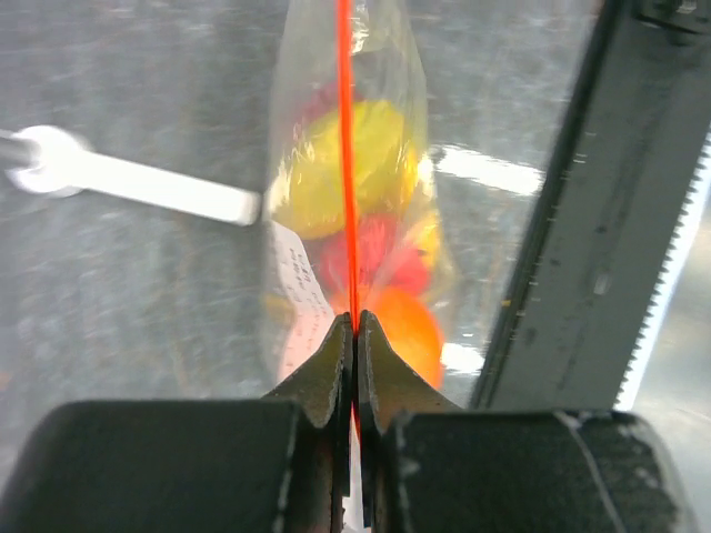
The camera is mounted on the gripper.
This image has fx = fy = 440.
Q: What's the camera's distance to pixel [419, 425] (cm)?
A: Estimated at 3.4 centimeters.
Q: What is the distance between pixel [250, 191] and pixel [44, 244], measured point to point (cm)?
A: Roughly 20.0 centimeters in a straight line.
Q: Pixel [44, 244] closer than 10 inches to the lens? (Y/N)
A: N
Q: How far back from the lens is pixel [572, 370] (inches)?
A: The depth is 16.1 inches.
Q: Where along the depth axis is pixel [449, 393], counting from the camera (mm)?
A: Approximately 413 millimeters.
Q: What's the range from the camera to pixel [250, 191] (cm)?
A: Pixel [250, 191] sits about 39.6 centimeters away.
